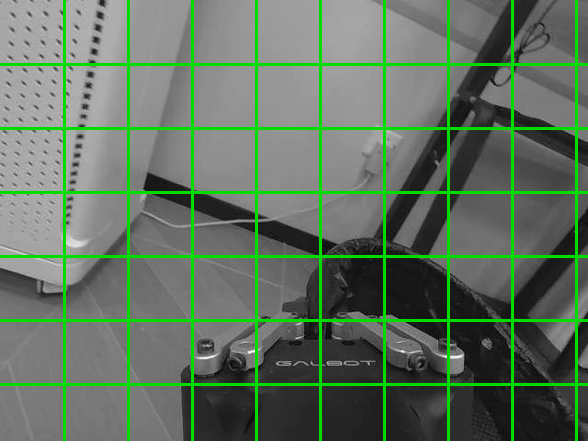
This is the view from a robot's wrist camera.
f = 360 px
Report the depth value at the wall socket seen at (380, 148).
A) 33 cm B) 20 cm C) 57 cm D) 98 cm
D
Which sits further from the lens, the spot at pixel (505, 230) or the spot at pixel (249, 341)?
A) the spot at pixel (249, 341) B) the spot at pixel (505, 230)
B
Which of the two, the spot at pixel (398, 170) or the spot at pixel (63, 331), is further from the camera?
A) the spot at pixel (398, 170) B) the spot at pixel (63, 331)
A
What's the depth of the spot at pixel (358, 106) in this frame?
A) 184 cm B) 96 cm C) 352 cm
B
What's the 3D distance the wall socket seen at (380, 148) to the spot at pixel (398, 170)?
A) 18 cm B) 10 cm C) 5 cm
B
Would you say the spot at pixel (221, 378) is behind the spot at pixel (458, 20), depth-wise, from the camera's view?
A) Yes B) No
B
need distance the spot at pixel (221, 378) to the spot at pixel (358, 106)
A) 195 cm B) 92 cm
B
